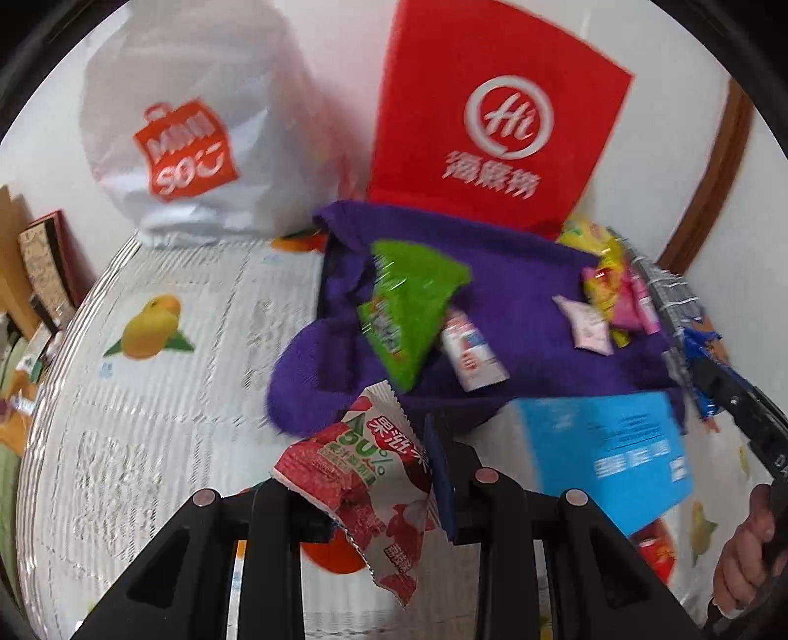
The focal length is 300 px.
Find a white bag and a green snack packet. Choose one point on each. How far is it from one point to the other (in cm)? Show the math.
White bag: pixel (206, 139), depth ≈ 16.5 cm
Green snack packet: pixel (403, 316), depth ≈ 16.9 cm
Offset in the image plane ≈ 20.9 cm
Depth offset = 16.9 - 16.5 = 0.4 cm
Total distance = sqrt(offset in the image plane^2 + depth offset^2) = sqrt(20.9^2 + 0.4^2) = 20.9 cm
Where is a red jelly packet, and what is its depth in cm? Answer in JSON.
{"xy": [362, 469], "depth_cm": 8.1}
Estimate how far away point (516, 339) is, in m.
0.233
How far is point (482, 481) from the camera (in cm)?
7.6
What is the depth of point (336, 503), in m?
0.069
